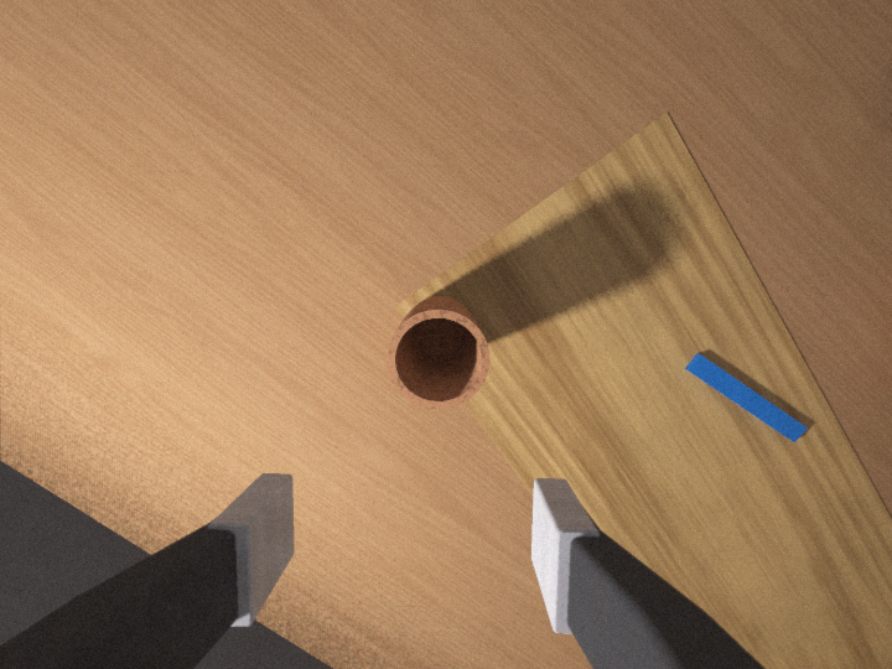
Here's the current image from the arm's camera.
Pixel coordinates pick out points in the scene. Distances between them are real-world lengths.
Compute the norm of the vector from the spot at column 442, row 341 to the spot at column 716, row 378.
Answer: approx. 18.7 cm
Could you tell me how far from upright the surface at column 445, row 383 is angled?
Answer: approx. 2 degrees
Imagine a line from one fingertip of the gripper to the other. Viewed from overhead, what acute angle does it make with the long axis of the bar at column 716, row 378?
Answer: approx. 32 degrees
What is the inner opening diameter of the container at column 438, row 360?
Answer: approx. 4.2 cm
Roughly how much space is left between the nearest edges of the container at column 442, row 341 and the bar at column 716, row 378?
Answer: approx. 14.8 cm
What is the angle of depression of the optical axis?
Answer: approx. 78 degrees
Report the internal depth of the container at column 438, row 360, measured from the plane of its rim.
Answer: approx. 7.5 cm
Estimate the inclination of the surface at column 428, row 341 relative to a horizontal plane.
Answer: approx. 0 degrees
